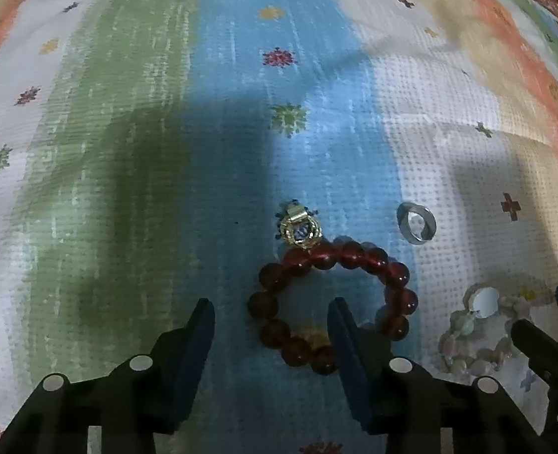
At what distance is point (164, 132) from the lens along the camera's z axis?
15.2 centimetres

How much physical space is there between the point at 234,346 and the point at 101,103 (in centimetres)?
16.1

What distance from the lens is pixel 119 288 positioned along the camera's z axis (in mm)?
125

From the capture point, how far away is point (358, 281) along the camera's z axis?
14.1cm

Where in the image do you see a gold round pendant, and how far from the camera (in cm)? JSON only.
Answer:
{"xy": [301, 228], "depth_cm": 14.5}

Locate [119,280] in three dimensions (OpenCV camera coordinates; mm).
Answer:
(-73, 25, 127)

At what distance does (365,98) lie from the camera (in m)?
0.170

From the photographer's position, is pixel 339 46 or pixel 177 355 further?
pixel 339 46

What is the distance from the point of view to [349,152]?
159 mm

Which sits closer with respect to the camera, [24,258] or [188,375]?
[188,375]

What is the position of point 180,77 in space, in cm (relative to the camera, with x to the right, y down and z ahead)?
(-6.0, -9.3, 16.7)

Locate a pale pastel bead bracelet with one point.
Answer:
[485, 327]

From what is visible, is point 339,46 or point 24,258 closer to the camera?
point 24,258

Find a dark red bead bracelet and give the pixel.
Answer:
(296,352)

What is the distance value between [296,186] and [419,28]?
202 mm

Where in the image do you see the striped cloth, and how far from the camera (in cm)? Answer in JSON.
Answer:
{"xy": [116, 127], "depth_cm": 15.1}

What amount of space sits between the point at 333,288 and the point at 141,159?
0.116 metres

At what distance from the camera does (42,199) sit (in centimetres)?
13.2

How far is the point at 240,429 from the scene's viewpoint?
114 mm

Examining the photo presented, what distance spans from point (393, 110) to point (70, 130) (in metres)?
0.197

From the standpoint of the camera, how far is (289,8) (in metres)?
0.197

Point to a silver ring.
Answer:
(416, 223)
